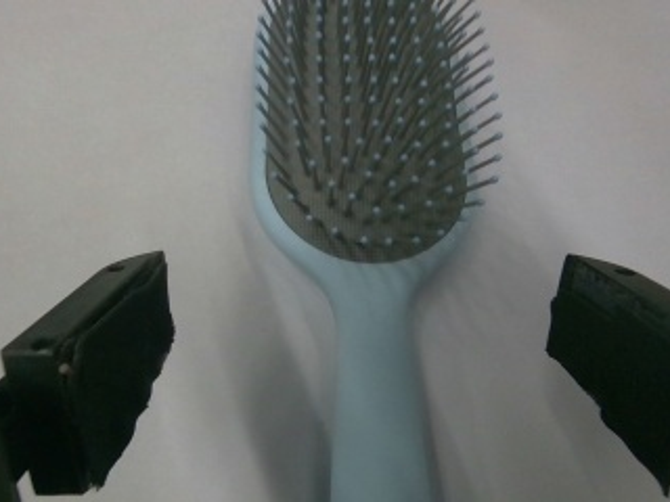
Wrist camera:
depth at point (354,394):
121 mm
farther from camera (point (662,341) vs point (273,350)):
Point (273,350)
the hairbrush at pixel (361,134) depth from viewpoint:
133 mm
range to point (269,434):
132 mm
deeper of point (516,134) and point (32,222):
Point (516,134)
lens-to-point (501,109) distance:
175 mm
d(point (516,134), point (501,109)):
12 mm
